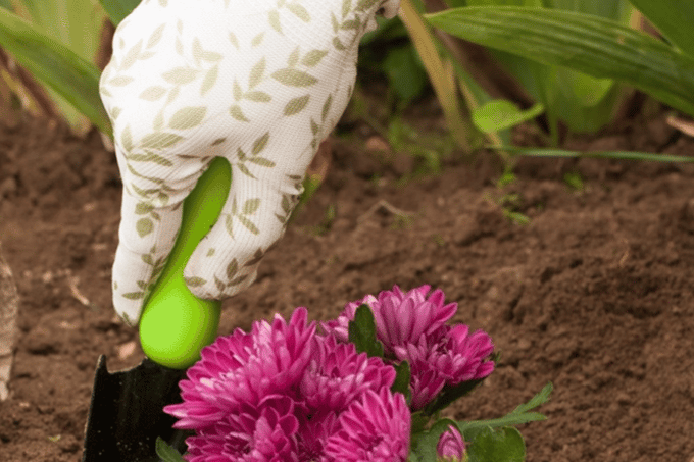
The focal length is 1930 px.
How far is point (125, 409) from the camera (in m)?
0.886
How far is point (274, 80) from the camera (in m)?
0.775
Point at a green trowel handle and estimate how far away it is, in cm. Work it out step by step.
Pixel: (171, 295)
Opposite edges: (166, 364), (216, 158)
Size in the image = sqrt((216 - 166)^2 + (364 - 158)^2) = 212 px
True size ≈ 9.0 cm
Distance from the camera = focal length * true size / size in the image = 1930 * 9.0 / 212 = 81.9 cm
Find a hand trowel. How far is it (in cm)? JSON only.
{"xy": [125, 446], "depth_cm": 88.8}
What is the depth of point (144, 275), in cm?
82.3
